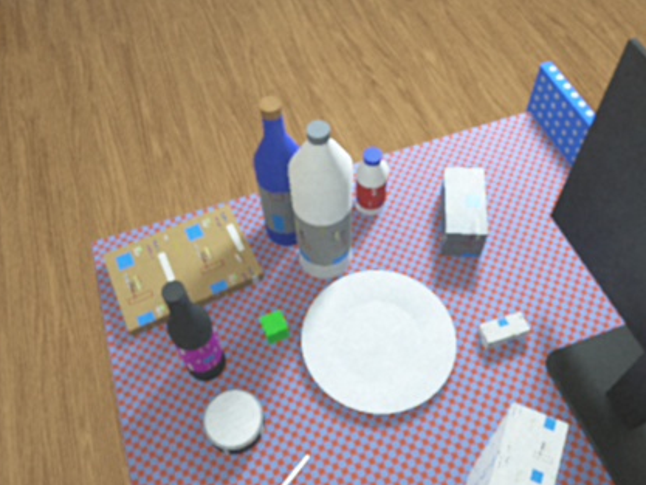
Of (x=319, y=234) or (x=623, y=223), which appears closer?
(x=623, y=223)

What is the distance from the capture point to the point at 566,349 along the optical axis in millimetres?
966

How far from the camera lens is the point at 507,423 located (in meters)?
0.64

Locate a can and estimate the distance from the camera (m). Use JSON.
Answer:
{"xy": [234, 422], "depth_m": 0.896}

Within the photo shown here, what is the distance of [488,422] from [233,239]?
1.602ft

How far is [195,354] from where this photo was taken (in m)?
0.88

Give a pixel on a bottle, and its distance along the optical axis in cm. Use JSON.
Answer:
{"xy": [371, 182], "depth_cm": 104.3}

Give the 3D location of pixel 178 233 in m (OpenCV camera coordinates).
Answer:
(-0.247, -0.016, 1.086)

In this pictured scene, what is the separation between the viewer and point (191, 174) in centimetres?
217.2

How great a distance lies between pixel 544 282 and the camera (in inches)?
40.88

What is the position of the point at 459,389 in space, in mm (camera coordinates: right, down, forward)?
(197, 213, 948)

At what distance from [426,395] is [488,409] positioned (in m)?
0.09

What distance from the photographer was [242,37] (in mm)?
2546

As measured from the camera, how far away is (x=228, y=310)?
102.9cm

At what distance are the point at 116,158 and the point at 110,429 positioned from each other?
96.0cm

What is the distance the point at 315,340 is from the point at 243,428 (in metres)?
0.17

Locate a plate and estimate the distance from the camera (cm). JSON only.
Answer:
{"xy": [378, 341], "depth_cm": 98.8}

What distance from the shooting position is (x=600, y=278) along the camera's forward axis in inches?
35.19

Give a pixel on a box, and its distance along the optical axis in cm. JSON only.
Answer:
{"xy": [463, 213], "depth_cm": 103.1}
